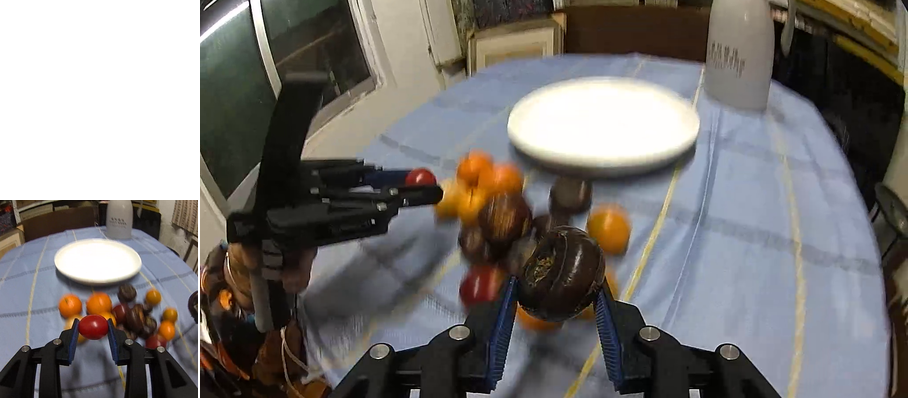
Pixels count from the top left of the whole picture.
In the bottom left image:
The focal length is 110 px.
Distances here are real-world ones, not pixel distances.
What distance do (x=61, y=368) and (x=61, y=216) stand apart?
1268 mm

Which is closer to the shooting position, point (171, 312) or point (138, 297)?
point (171, 312)

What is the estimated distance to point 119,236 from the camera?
0.457 metres

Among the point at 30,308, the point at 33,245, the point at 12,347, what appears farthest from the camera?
the point at 33,245

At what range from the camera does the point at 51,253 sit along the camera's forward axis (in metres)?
0.368

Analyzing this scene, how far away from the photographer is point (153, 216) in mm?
1031

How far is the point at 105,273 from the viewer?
27.5 cm

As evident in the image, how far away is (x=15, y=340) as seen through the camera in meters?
0.154

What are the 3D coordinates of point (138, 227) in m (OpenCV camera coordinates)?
(0.580, -1.001, 1.177)

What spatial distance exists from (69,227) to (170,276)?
1.134 metres

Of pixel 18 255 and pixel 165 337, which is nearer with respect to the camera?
pixel 165 337

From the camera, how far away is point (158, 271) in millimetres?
305

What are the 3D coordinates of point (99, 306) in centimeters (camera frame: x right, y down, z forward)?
(0.1, 1.2, 17.7)

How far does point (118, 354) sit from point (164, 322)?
148 mm

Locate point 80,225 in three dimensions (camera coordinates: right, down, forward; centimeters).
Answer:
(-19.5, -83.5, 98.6)

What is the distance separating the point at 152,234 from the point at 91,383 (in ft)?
5.921

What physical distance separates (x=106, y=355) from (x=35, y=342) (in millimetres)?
130

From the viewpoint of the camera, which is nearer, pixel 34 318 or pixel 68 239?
pixel 34 318

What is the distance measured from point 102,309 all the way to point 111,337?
0.293 ft

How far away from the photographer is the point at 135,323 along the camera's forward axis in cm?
14.9

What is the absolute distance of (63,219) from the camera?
2.867ft

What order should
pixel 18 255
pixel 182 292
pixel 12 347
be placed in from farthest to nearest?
pixel 18 255, pixel 182 292, pixel 12 347

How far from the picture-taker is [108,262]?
31.1 centimetres
